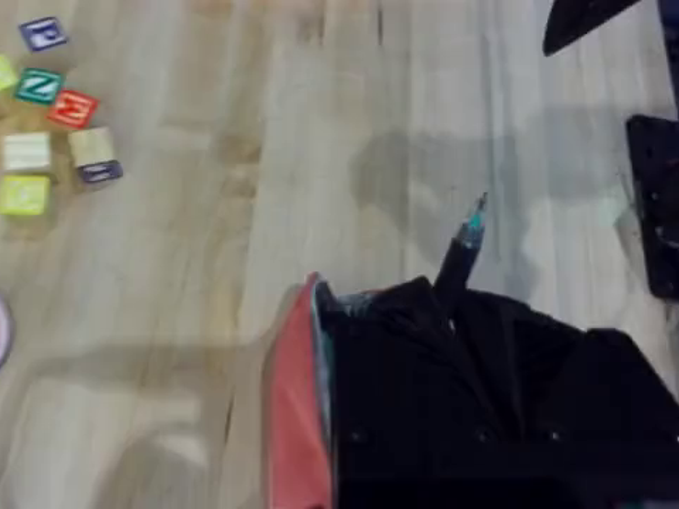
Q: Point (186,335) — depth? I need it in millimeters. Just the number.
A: 390
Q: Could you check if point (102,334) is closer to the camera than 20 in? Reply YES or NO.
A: YES
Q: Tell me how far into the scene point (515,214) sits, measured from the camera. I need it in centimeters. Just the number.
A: 49.5
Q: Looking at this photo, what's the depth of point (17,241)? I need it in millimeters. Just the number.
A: 385
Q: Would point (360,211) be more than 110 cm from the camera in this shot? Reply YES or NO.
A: NO
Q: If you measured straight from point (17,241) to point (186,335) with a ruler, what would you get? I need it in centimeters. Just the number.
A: 14.7
